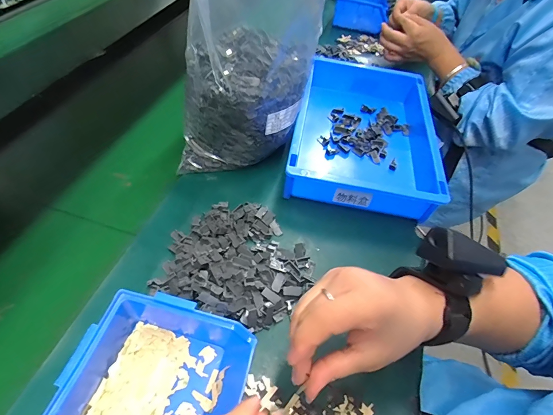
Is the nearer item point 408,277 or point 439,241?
point 439,241

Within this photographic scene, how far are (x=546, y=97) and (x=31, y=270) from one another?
780mm

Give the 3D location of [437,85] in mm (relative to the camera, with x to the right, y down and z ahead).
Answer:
(335, -254, 679)

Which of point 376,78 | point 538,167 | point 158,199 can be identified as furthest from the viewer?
point 538,167

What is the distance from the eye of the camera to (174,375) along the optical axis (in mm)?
315

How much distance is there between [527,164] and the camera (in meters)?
0.722

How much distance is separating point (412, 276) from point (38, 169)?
63.9cm

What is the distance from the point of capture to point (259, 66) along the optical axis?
1.359 ft

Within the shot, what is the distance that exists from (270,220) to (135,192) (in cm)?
19.8

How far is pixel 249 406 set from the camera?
19.0 cm

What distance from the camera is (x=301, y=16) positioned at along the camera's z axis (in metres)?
0.427

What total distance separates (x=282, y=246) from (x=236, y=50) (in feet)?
0.866

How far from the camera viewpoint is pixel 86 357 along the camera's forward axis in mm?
271

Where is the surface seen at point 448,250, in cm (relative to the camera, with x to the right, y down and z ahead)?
(13.0, 3.2, 24.7)

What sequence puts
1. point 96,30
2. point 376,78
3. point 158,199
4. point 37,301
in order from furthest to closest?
point 96,30, point 376,78, point 158,199, point 37,301

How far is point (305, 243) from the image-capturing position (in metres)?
0.427

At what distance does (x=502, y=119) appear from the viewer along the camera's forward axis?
22.10 inches

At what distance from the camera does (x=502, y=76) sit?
0.594 meters

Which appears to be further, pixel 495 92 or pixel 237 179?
pixel 495 92

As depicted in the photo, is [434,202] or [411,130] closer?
[434,202]

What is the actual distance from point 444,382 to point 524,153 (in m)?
0.553

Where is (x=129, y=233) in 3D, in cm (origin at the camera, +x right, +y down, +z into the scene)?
(-18.8, 3.3, 42.1)

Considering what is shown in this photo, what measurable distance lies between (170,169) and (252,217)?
0.162m
